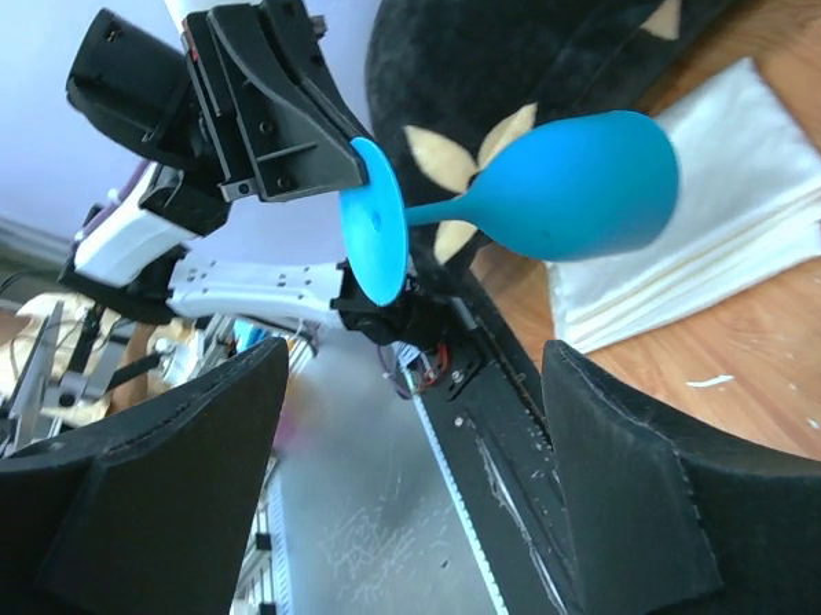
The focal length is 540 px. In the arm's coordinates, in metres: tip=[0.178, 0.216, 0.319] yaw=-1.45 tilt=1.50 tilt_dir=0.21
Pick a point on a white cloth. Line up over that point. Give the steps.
White cloth: pixel (757, 202)
Spot straight below the gripper: (812, 504)
Offset right in the image ≈ 0.041 m (measured in the arm's xy plane; from this camera angle, the point appears left of the landing spot)
Offset up in the image ≈ 0.199 m
Image right, in the arm's axes = (cos(yaw), sin(yaw)) = (cos(-1.45), sin(-1.45)) = (0.121, -0.993)
Image up, in the arm's axes = (-sin(yaw), cos(yaw)) = (0.993, 0.121)
Move = offset right × image right + offset up × image up = 0.041 × (0.121, -0.993) + 0.199 × (0.993, 0.121) = (0.203, -0.017) m
Goal = tip + move = (0.178, 0.216) + (0.203, -0.017) = (0.381, 0.199) m
Length of the move = √(0.203² + (-0.017)²) = 0.204 m
Lined up before moving (within 0.02 m)? 0.204 ≥ 0.02, so no
